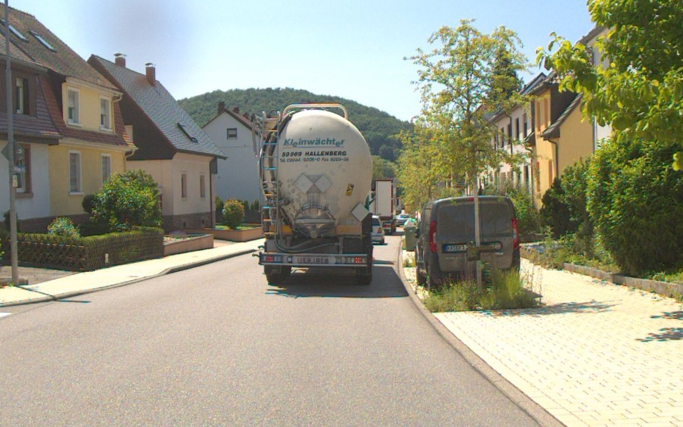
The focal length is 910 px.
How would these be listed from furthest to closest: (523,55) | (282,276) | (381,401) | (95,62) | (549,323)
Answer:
(95,62), (282,276), (523,55), (549,323), (381,401)

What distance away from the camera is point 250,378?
9.01 meters

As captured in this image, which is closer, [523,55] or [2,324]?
[2,324]

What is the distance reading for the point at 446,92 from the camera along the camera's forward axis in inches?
615

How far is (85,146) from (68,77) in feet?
8.88

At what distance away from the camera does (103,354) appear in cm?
1037

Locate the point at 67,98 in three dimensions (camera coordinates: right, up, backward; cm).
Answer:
(-1077, 429, -3554)

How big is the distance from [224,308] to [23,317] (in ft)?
11.6

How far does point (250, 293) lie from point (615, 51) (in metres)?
9.09

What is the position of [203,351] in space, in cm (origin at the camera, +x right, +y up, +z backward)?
(-162, -154, -1063)

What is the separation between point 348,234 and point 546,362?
1012cm

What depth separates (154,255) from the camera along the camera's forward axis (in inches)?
1271

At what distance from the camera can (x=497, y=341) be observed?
37.4 feet

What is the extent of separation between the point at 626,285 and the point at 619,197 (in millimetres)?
1616

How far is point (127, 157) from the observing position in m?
42.2

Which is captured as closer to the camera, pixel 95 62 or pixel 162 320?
pixel 162 320

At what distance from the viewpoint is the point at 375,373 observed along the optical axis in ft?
30.5

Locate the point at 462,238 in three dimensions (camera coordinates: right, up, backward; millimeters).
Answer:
(2272, -439, -17278)

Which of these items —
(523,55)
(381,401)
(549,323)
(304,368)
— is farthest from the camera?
(523,55)

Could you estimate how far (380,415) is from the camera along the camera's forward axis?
732cm

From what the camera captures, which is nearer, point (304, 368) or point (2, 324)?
point (304, 368)

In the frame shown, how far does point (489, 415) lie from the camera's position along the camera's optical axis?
23.9 feet

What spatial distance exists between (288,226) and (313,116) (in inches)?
91.0
